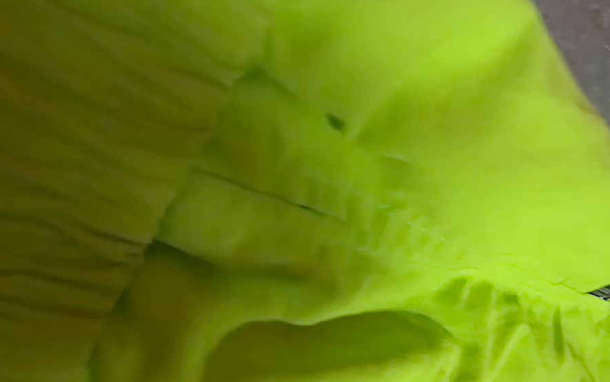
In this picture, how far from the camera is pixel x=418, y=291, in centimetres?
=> 15.6 centimeters
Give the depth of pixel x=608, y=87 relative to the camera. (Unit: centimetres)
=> 26.5 centimeters
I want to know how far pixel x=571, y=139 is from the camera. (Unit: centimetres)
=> 15.6 centimeters
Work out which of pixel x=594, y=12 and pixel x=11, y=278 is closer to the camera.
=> pixel x=11, y=278
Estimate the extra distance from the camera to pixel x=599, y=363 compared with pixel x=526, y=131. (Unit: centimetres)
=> 10.1 centimeters
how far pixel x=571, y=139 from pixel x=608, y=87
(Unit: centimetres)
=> 14.1 centimeters
